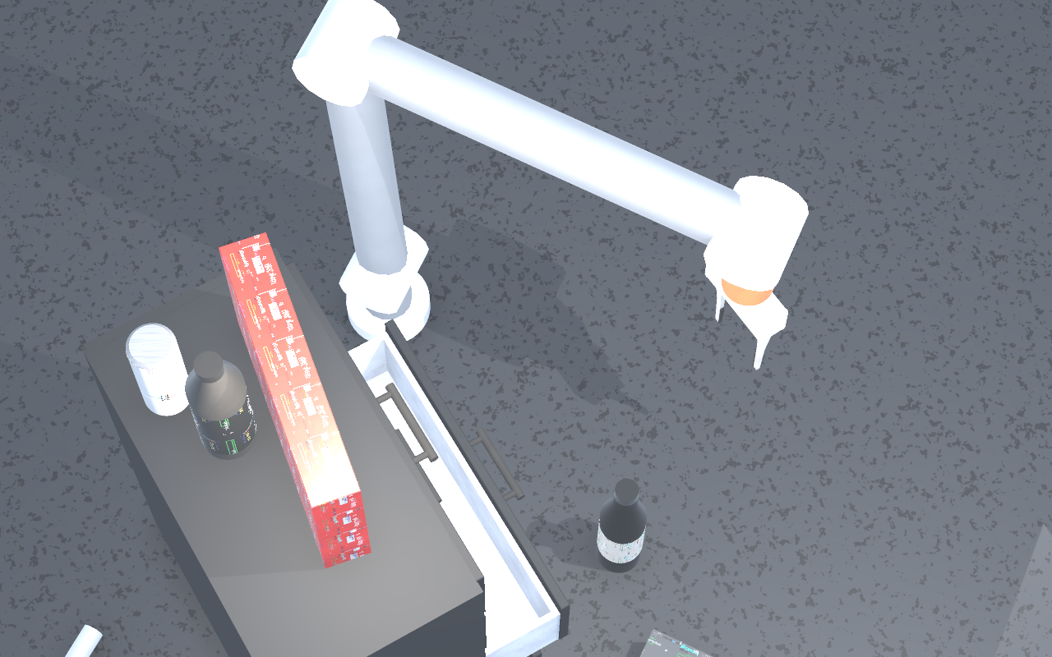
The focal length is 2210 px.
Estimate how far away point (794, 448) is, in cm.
300.1
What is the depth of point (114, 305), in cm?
308.5
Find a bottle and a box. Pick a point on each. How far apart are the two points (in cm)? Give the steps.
Bottle: pixel (621, 528), depth ≈ 278.6 cm
Box: pixel (296, 401), depth ≈ 221.5 cm
Difference across the image ≈ 39.4 cm
Depth difference = 278.6 − 221.5 = 57.1 cm
Total distance = √(difference across the image² + depth difference²) = √(39.4² + 57.1²) = 69.4 cm
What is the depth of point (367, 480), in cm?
237.7
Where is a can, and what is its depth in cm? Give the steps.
Location: (158, 368)
Opposite edges: (136, 377), (182, 361)
Apparent size = √((182 − 136)² + (377 − 361)²) = 49 px
True size ≈ 5.1 cm
Depth = focal length × true size / apparent size = 2210 × 5.1 / 49 = 230.0 cm
